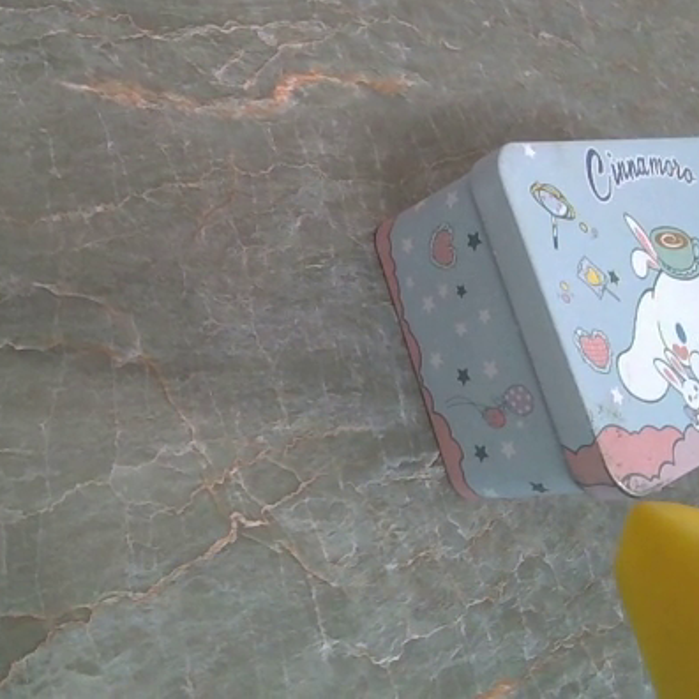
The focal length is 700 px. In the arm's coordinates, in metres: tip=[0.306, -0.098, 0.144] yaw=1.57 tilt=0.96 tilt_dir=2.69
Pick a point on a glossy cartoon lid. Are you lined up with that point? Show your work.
Glossy cartoon lid: pixel (664, 336)
Spot straight below the gripper: (32, 546)
Gap right in the picture ≈ 0.208 m
Gap up in the picture ≈ 0.072 m
Picture right, in the arm's axes = (cos(yaw), sin(yaw)) = (cos(1.57), sin(1.57)) = (0.001, 1.000)
Picture up, in the arm's axes = (-sin(yaw), cos(yaw)) = (-1.000, 0.001)
Move = gap right × picture right + gap up × picture up = 0.208 × (0.001, 1.000) + 0.072 × (-1.000, 0.001) = (-0.072, 0.208) m
Target = tip + move = (0.306, -0.098) + (-0.072, 0.208) = (0.234, 0.110) m
Distance to move = √((-0.072)² + 0.208²) = 0.220 m
Lined up (within 0.02 m)? 0.220 ≥ 0.02, so no
